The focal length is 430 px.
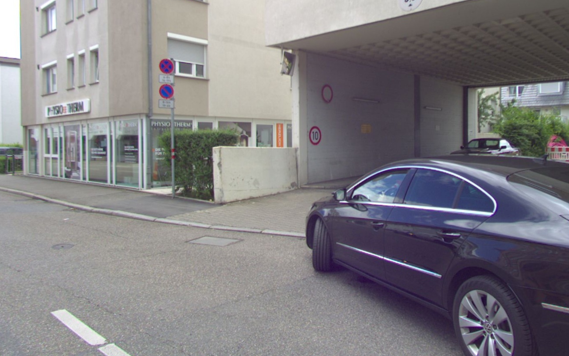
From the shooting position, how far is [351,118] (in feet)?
47.1

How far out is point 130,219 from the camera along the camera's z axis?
989 centimetres

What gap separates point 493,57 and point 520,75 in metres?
4.87

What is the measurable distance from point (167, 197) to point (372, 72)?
26.5ft

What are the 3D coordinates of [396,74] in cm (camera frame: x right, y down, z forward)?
(428, -385, 1623)

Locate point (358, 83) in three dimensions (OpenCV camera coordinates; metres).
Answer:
(2.51, -3.14, 14.50)

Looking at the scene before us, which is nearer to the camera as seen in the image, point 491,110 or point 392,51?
point 392,51

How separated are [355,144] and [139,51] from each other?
7766 millimetres

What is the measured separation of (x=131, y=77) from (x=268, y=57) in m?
5.82

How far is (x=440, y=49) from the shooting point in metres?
12.7

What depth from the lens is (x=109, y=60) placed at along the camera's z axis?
15.9 metres

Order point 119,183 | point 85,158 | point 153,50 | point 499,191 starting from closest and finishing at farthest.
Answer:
point 499,191
point 153,50
point 119,183
point 85,158

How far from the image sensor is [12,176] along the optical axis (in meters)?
23.5

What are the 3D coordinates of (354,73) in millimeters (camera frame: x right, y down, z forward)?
(2362, -3418, 14351)

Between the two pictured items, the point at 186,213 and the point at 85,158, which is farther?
the point at 85,158

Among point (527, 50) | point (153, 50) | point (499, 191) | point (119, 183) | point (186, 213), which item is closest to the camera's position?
point (499, 191)

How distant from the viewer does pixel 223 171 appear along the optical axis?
1075 centimetres

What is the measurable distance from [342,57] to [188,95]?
565 centimetres

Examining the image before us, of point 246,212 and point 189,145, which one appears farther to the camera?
point 189,145

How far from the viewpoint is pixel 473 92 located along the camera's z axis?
21.6 m

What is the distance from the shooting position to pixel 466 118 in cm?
2074

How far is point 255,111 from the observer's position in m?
17.7

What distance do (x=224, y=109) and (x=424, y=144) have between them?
8368mm
